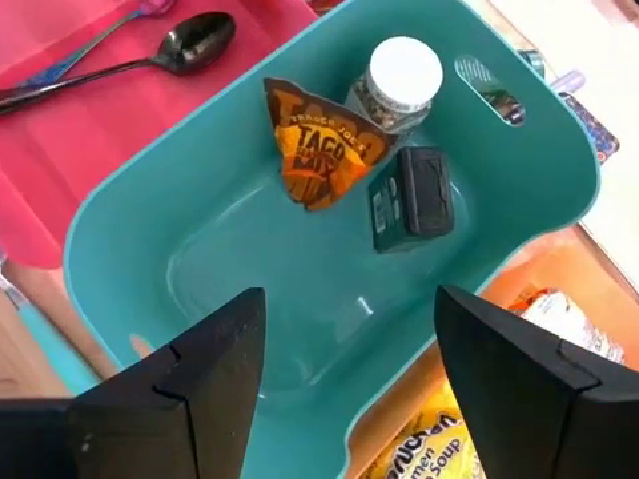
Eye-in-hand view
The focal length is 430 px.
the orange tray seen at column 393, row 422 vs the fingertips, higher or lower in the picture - lower
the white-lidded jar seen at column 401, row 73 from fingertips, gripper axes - right by 1.5 in; up by 2.2 in; forward by 7.1 in
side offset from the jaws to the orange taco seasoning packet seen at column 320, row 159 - left by 0.4 in
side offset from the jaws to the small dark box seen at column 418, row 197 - right by 2.0 in
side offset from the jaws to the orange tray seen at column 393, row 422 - right by 1.4 in
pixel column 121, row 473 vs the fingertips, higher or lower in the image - lower
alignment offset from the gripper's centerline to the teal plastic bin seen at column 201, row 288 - left by 3.8 in; down by 3.6 in
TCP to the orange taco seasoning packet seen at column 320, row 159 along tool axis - 7.7 in
